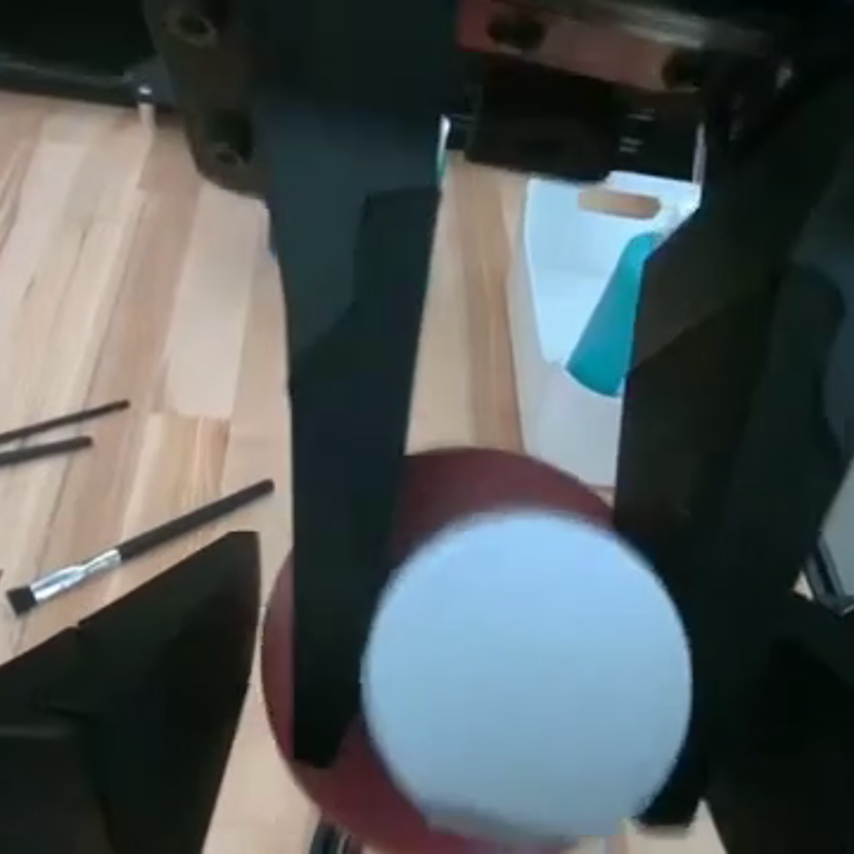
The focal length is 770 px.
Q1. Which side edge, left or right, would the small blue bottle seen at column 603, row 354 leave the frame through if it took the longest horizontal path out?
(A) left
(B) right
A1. A

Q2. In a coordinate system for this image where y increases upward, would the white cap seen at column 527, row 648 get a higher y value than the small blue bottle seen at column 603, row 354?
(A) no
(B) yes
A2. A

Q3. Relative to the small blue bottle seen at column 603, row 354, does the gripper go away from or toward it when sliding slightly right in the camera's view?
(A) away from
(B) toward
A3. B

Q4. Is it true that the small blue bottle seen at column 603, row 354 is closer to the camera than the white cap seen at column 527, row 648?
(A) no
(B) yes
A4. A

